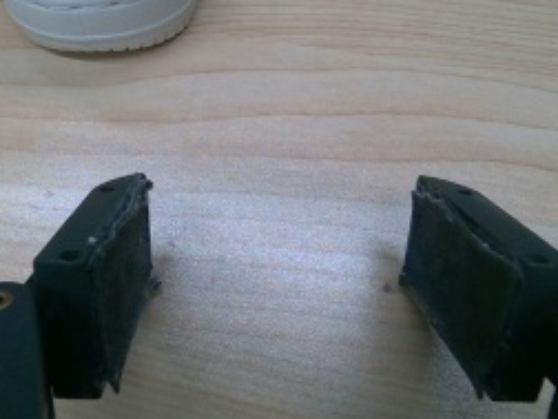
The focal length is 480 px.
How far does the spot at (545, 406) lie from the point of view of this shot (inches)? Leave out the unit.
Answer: 4
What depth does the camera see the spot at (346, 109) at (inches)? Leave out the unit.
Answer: 5
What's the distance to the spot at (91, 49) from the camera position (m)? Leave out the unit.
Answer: 0.13
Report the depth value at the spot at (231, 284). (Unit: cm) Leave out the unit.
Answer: 11
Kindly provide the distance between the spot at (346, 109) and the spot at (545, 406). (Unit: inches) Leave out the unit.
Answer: 3
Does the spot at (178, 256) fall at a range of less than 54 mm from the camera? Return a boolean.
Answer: False
